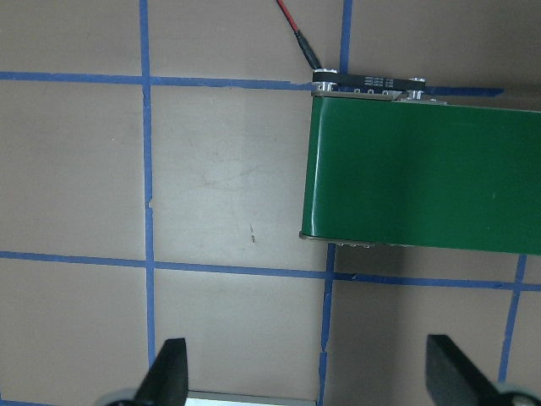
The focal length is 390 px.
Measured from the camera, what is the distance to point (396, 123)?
1.319 ft

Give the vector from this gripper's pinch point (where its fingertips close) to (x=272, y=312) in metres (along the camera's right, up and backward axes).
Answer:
(-0.013, -0.089, -0.371)

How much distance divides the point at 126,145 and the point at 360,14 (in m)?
0.323

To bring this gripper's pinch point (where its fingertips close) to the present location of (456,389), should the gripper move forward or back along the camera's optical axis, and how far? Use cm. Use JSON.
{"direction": "back", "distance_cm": 4.1}

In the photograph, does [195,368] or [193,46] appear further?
[195,368]

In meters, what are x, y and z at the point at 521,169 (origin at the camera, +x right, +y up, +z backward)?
(0.258, 0.036, -0.405)

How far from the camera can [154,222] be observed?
1.691ft

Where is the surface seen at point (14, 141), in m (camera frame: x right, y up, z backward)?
(-0.334, 0.081, -0.506)

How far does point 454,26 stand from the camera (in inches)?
17.56

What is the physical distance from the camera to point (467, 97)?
0.460m

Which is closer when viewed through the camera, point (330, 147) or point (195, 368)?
point (330, 147)

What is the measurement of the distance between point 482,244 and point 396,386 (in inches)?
9.78

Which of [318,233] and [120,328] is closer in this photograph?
[318,233]

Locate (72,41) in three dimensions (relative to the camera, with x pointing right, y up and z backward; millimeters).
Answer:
(-244, 198, -475)

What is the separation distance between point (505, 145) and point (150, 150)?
0.405 metres

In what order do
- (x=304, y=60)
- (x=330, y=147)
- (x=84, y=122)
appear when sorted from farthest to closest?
(x=84, y=122), (x=304, y=60), (x=330, y=147)

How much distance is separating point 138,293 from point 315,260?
0.810 feet

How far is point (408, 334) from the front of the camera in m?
0.525

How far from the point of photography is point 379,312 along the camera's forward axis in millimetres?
521

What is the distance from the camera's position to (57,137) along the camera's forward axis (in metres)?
0.501

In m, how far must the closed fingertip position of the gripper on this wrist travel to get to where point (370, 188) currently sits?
0.281

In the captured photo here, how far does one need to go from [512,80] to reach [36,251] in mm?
641

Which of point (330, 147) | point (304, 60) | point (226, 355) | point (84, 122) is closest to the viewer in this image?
point (330, 147)

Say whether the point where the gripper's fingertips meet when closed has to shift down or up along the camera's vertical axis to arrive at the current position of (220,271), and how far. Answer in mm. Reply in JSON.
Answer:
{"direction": "down", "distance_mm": 31}

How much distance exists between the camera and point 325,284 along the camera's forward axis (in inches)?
20.35

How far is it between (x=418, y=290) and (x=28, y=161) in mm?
536

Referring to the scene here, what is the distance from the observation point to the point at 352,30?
0.453m
